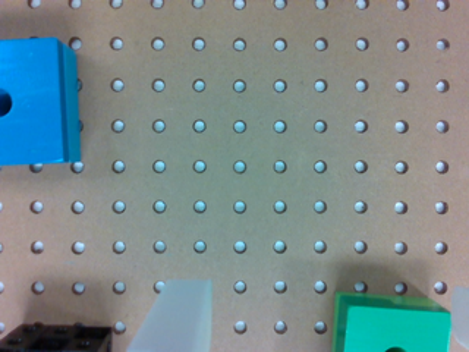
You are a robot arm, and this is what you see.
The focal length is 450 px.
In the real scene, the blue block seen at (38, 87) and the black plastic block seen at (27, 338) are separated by 14.3 centimetres, point to point.
